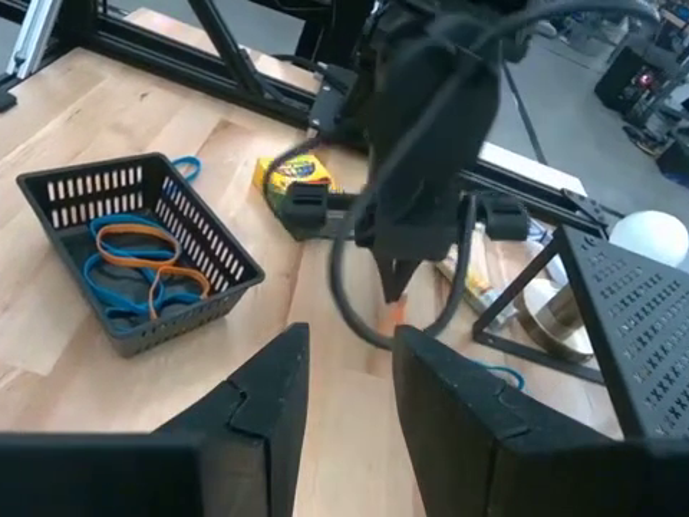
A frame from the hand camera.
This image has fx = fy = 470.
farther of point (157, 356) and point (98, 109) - point (98, 109)
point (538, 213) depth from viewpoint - 64 cm
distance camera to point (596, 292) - 31 cm
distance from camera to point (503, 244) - 58 cm
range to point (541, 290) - 50 cm
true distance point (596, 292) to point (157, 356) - 30 cm
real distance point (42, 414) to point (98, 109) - 34 cm
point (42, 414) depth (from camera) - 26 cm
